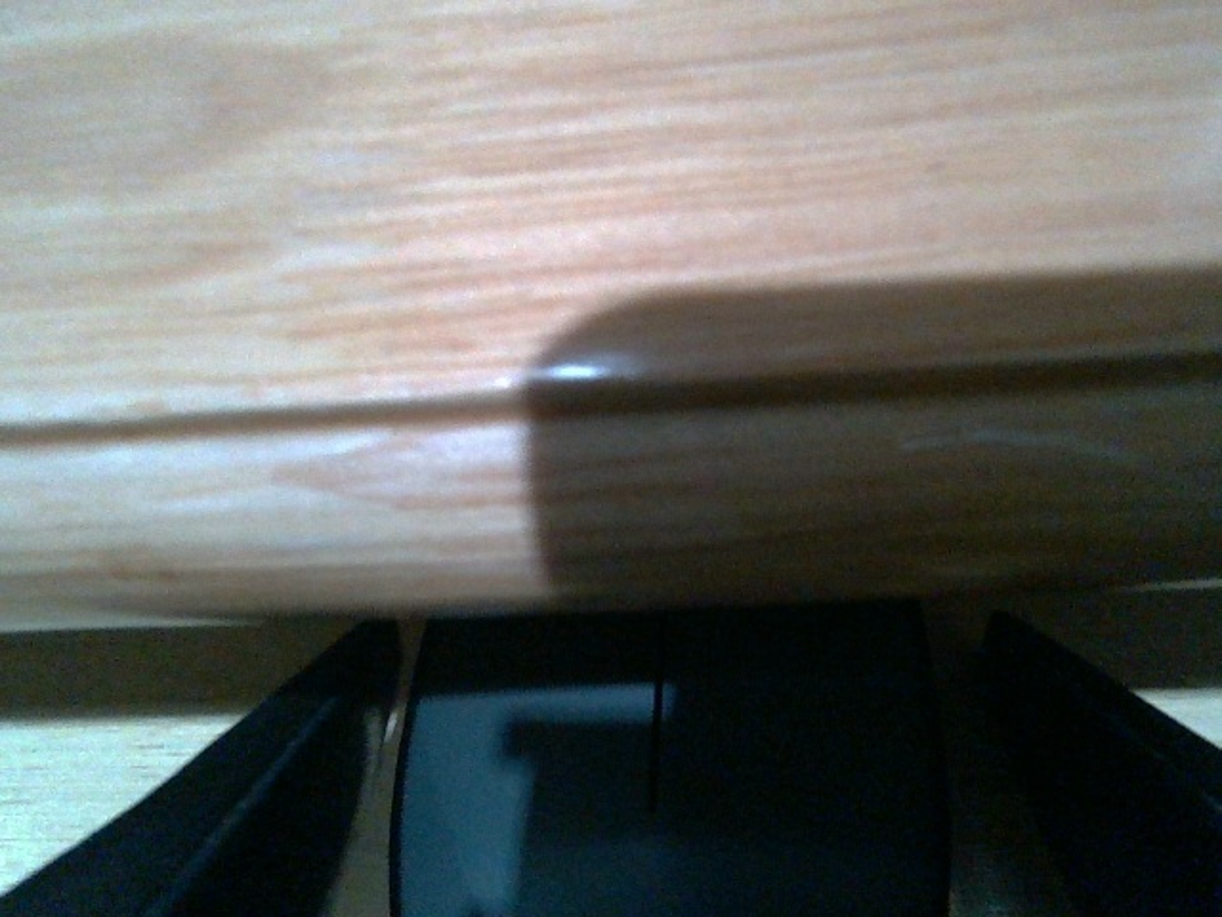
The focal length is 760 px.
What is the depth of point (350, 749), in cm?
8.5
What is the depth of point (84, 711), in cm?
11.4
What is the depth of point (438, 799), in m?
0.082
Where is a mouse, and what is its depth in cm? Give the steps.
Pixel: (694, 763)
Edge pixels: (400, 759), (942, 759)
Span in the image = 942 - 400 = 542 px
Actual span ≈ 5.8 cm
Distance from the camera = focal length · actual span / span in the image = 760 · 5.8 / 542 = 8.1 cm
